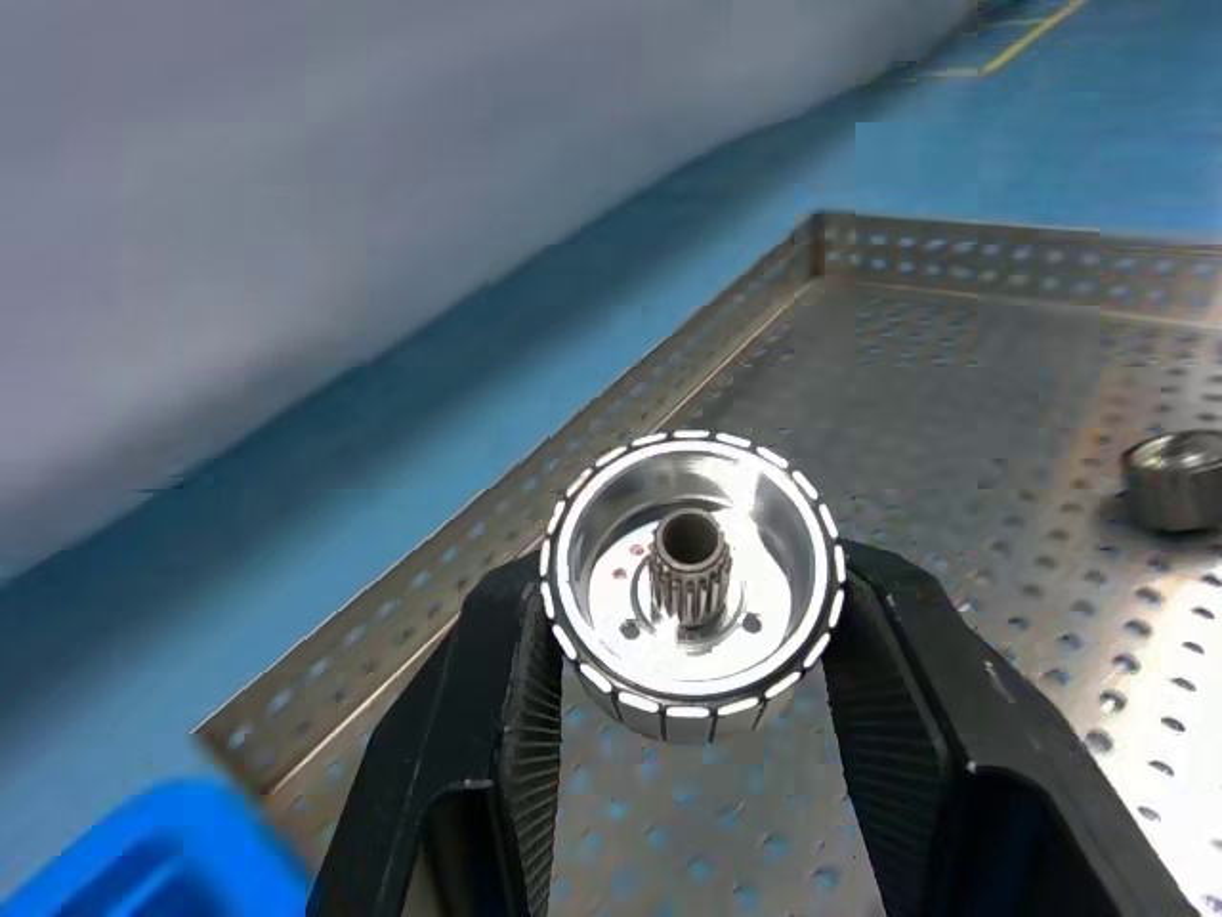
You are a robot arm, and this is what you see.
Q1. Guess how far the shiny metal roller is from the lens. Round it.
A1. The shiny metal roller sits about 8 centimeters away.

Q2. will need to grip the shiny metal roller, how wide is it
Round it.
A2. Around 3 centimeters across.

